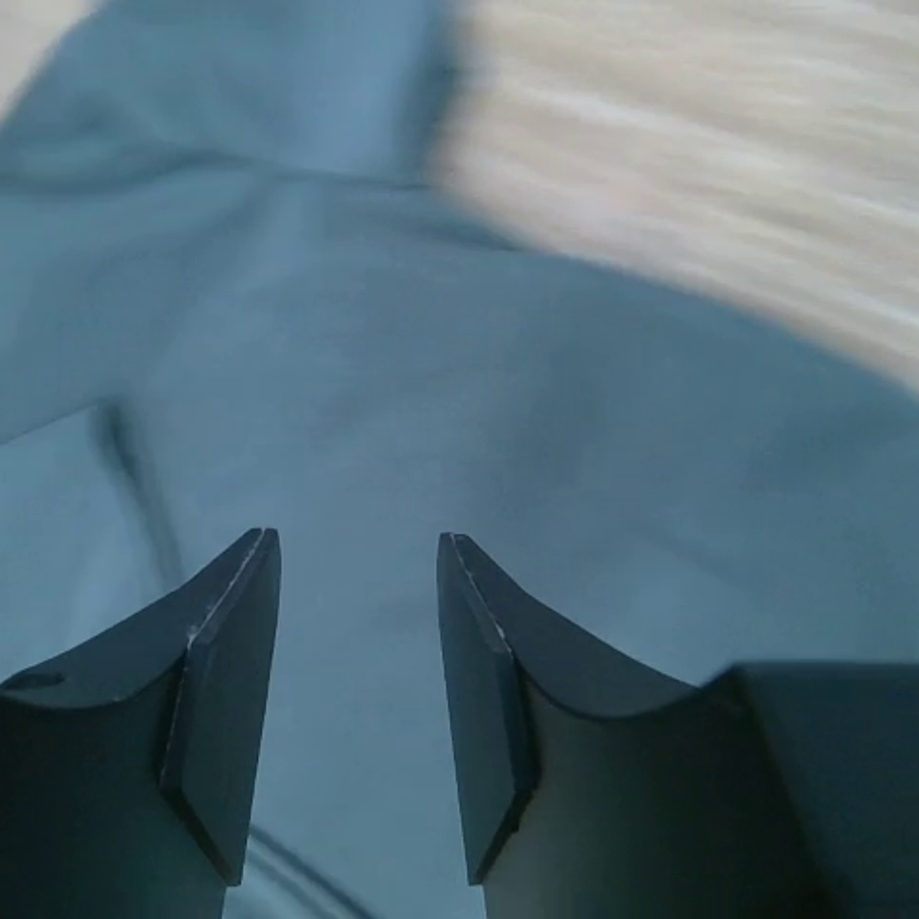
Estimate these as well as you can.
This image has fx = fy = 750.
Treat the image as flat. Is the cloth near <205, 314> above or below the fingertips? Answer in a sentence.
In the image, the cloth near <205, 314> is above the fingertips.
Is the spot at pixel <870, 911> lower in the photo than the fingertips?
Yes.
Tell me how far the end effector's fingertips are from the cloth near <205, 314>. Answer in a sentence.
It's 177 mm.
